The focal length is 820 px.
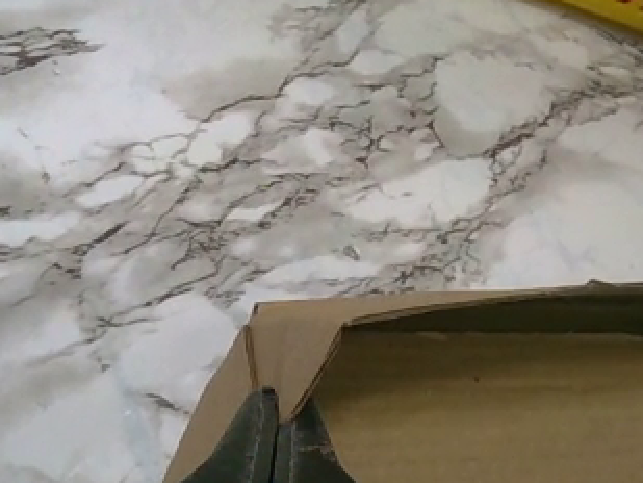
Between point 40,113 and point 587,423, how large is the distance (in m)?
0.201

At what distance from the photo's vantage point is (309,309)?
0.528 feet

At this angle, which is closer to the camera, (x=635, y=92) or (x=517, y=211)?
(x=517, y=211)

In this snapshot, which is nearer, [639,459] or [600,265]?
[639,459]

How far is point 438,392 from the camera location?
167 mm

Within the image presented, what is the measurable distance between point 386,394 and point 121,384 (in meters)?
0.106

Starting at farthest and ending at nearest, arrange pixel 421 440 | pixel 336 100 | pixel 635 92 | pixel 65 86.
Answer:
1. pixel 635 92
2. pixel 336 100
3. pixel 65 86
4. pixel 421 440

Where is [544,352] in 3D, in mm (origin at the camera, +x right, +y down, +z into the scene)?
(50, 25, 183)

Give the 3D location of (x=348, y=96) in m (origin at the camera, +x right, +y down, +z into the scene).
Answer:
(0.011, -0.058, 0.336)

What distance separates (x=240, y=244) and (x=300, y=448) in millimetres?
172

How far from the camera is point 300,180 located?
0.305 metres

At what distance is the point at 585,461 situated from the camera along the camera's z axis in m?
0.168

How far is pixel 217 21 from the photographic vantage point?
1.080ft

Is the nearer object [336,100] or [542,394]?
[542,394]

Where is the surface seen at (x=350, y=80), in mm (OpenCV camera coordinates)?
(12, -65, 341)

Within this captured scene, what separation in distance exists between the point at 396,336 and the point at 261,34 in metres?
0.194

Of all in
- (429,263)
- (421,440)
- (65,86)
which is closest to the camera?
(421,440)

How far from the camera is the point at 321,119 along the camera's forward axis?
1.062ft

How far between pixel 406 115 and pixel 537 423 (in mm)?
196

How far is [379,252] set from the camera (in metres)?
0.302

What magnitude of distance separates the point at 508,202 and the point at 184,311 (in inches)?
5.92

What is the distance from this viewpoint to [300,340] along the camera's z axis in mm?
154

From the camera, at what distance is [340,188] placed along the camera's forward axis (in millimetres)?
310
